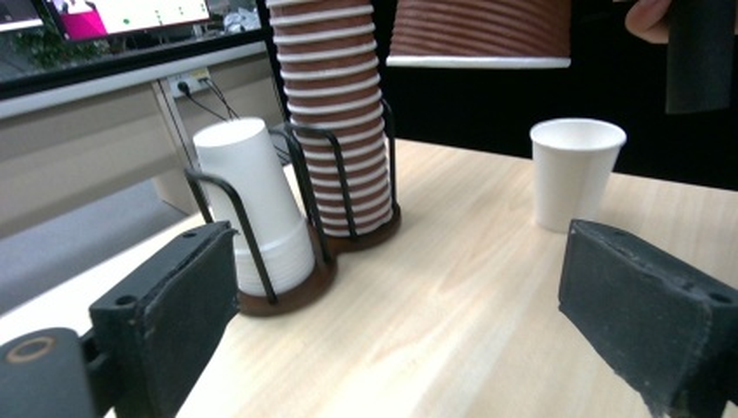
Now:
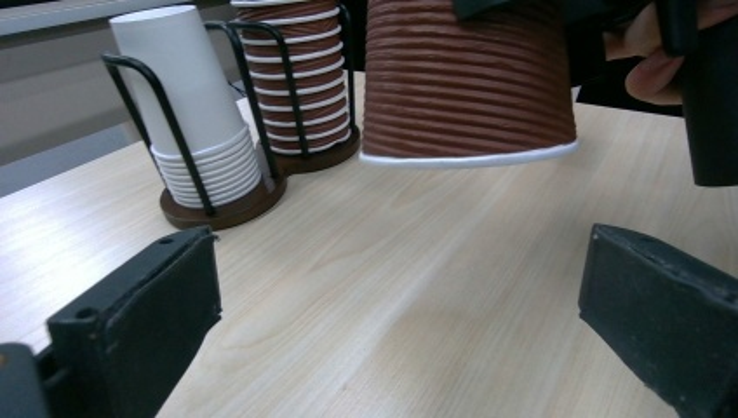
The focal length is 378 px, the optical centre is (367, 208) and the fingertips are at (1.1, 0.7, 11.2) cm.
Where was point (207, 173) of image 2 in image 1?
[271, 264]
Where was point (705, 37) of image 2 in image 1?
out of view
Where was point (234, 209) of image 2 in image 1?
[293, 295]
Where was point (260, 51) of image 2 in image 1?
[315, 148]
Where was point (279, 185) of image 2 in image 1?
[331, 267]
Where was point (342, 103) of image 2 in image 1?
[385, 188]
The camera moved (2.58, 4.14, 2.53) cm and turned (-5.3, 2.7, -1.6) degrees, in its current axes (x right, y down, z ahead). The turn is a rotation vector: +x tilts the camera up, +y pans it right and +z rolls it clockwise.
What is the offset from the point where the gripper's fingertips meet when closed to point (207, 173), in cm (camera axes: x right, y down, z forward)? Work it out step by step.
Match in image 1: (271, 264)
Lens distortion: small
With the camera's turn undone = (271, 264) rotated by (5.3, -2.7, 1.6) degrees = (252, 226)
Shift in y = 226 - 173 = 53 px
Pixels from centre = 226 - 208 = 18 px
Depth = (focal length * move down - pixels from centre * move ahead) / shift = (378 * 4.14 - 18 * 2.53) / 53 = (1564.92 - 45.54) / 53 = 1519.38 / 53 = 28.7 cm
Right of the camera = (x - centre x) * depth / focal length = (207 - 367) * 28.7 / 378 = -12.1 cm
Down from the camera = (y - centre y) * depth / focal length = (173 - 208) * 28.7 / 378 = -2.7 cm
Offset = (right, down, depth) - fingertips = (-12.1, -2.7, 28.7) - (1.1, 0.7, 11.2) = (-13.2, -3.4, 17.5) cm
Between the fingers? no
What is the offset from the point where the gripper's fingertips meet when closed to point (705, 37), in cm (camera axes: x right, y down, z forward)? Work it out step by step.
Match in image 1: out of view, so can't triangulate
Depth: about 14.5 cm
Right of the camera = (x - centre x) * depth / focal length = (705 - 367) * 14.5 / 378 = 13.0 cm
Down from the camera = (y - centre y) * depth / focal length = (37 - 208) * 14.5 / 378 = -6.6 cm
Offset = (right, down, depth) - fingertips = (13.0, -6.6, 14.5) - (1.1, 0.7, 11.2) = (11.9, -7.3, 3.3) cm
Between the fingers? no
